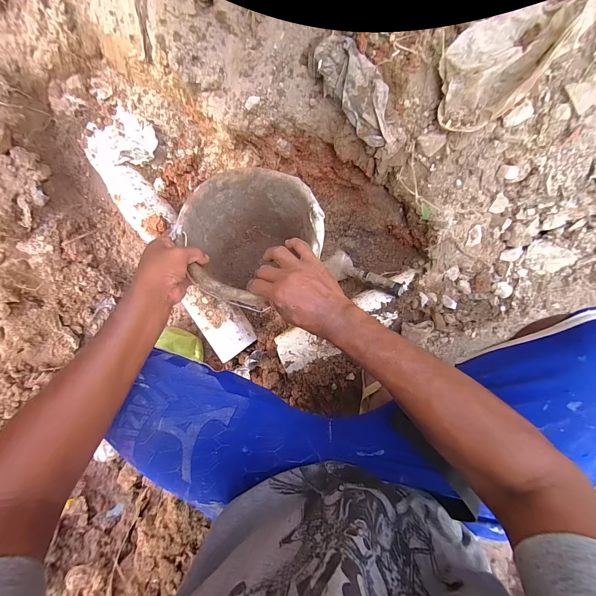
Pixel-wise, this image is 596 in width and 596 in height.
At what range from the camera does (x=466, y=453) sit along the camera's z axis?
0.848ft

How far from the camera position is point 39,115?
2.079ft

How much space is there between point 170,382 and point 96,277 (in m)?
0.460

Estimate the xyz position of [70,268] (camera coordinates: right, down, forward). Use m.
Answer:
(-0.537, -0.070, 0.662)

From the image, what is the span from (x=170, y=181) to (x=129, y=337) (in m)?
0.538

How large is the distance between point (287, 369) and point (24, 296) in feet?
2.038

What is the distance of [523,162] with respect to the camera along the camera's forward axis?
0.471 metres

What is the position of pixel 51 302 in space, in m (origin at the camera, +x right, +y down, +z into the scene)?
(-0.590, 0.011, 0.671)

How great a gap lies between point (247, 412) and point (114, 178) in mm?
646

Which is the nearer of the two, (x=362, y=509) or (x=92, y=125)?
(x=362, y=509)

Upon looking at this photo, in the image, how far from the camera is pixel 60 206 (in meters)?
0.652

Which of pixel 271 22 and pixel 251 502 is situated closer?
pixel 251 502

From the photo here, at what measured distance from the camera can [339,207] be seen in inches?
27.80

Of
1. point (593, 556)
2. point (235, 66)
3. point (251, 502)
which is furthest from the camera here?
point (235, 66)

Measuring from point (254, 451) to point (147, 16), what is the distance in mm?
759

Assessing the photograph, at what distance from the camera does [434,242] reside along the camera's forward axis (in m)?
0.546

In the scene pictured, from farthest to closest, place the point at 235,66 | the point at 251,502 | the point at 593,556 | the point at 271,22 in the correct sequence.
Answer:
the point at 235,66 > the point at 271,22 > the point at 251,502 > the point at 593,556

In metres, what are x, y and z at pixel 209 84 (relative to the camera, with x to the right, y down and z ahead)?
(-0.173, -0.415, 0.546)

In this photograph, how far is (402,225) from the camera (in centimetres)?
63.6

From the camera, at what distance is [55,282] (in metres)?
0.657

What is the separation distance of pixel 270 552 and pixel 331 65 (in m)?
0.612

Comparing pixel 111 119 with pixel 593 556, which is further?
pixel 111 119

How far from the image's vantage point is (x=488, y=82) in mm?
396
